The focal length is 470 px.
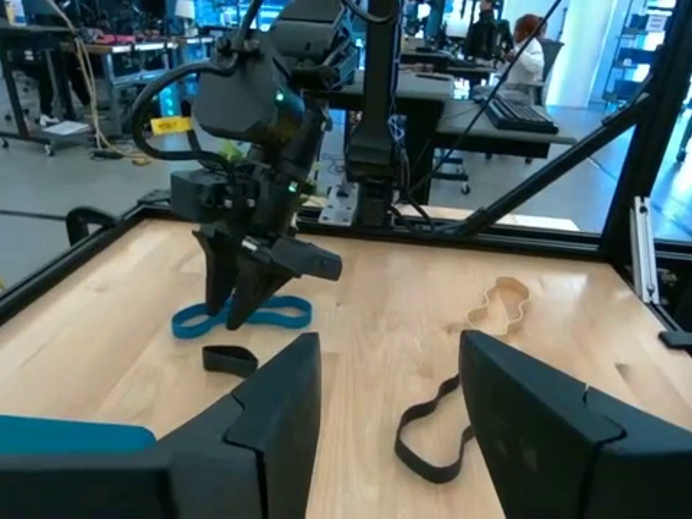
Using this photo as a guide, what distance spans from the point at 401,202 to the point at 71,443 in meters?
0.637

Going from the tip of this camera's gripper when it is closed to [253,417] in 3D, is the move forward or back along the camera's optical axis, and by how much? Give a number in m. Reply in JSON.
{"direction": "back", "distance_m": 0.043}

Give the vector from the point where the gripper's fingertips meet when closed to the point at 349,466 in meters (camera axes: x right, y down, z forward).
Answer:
(-0.007, 0.133, 0.233)

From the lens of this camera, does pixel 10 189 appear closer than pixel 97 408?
No

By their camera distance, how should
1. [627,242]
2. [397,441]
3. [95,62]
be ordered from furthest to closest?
[95,62]
[627,242]
[397,441]

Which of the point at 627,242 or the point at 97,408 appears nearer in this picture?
the point at 97,408

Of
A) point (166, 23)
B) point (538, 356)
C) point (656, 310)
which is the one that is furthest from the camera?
point (166, 23)

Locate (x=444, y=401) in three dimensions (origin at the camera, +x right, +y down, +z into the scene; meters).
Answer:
(0.087, 0.125, 0.409)

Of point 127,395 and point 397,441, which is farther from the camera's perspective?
point 127,395

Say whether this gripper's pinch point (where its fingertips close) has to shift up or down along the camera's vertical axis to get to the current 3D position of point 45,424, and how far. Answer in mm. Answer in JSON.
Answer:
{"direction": "down", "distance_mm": 81}

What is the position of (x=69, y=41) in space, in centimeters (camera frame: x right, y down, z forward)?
(-225.8, -178.6, 378.9)

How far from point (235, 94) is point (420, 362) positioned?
0.961 ft

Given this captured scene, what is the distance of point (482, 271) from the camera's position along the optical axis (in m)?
0.636

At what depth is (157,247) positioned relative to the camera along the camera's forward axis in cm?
64.4

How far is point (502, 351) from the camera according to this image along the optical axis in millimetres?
92

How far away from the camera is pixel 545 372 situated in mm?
81

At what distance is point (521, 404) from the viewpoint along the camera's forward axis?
7.6 centimetres

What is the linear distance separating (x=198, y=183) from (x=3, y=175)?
3871mm

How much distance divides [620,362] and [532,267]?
0.210m

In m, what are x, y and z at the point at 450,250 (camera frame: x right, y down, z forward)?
(0.155, -0.014, 0.693)

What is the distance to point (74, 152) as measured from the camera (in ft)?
13.038

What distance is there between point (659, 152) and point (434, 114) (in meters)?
0.718

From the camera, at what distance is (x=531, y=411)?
73mm

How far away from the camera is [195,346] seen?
0.455 metres

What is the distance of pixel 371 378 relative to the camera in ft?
1.408

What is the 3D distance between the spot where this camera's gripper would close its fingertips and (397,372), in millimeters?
344

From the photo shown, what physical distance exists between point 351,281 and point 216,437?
0.530 metres
